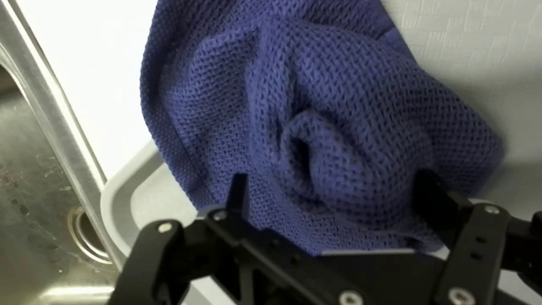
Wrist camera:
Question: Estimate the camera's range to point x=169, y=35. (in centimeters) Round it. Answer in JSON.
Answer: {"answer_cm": 20}

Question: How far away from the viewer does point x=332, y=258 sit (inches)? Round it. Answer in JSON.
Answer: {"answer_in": 4}

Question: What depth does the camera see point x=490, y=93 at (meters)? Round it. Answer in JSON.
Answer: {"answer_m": 0.18}

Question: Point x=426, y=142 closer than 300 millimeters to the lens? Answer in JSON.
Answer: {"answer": true}

